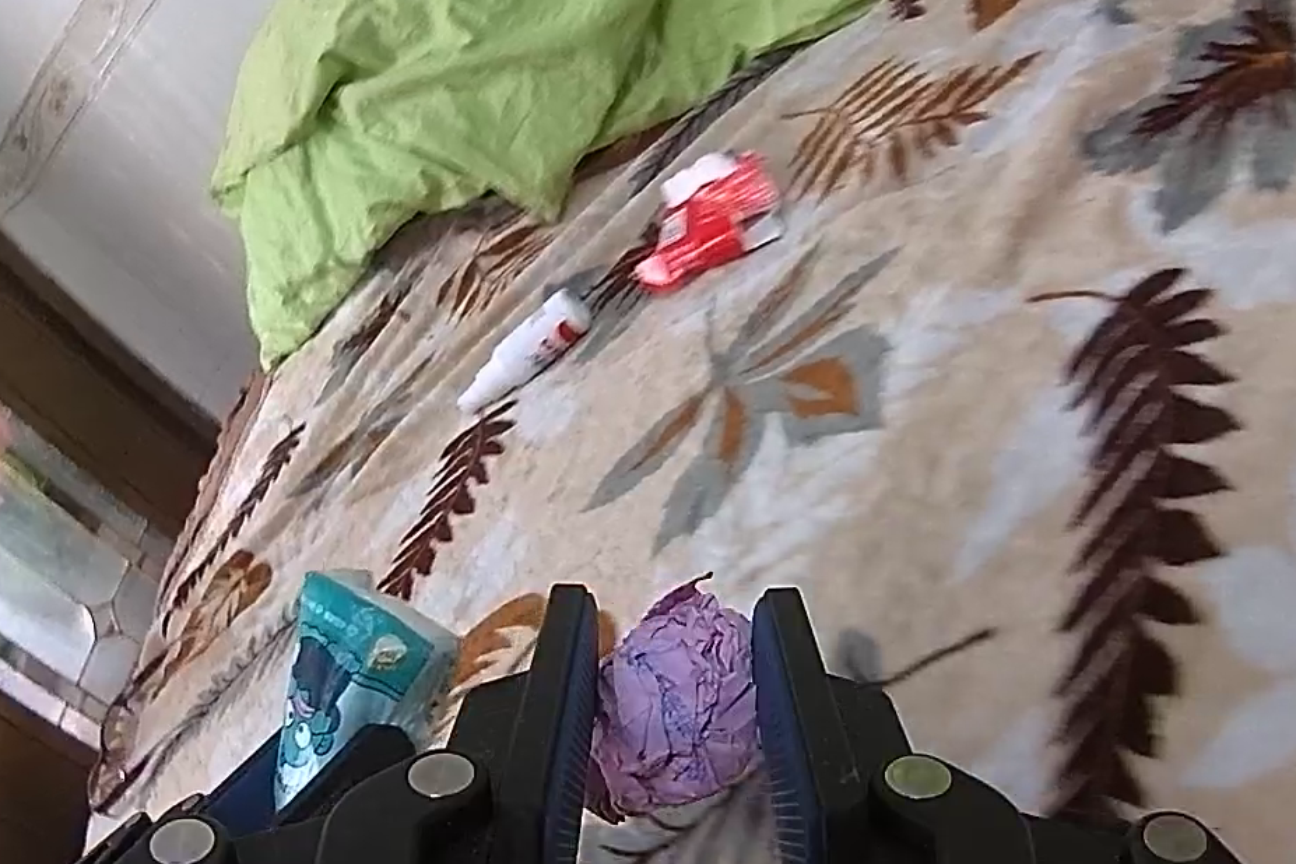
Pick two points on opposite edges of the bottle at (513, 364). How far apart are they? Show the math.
Actual size ≈ 10.6 cm
Opposite edges: (462, 412), (584, 300)
Apparent size = √((584 - 462)² + (412 - 300)²) = 166 px
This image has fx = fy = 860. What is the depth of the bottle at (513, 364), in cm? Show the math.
Distance from the camera = focal length × actual size / apparent size = 860 × 10.6 / 166 = 54.9 cm
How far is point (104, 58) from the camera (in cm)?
97.0
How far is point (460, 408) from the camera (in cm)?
54.2
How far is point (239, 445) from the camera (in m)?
0.832
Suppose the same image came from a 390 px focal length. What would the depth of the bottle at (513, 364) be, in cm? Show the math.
Distance from the camera = focal length × actual size / apparent size = 390 × 10.6 / 166 = 24.9 cm
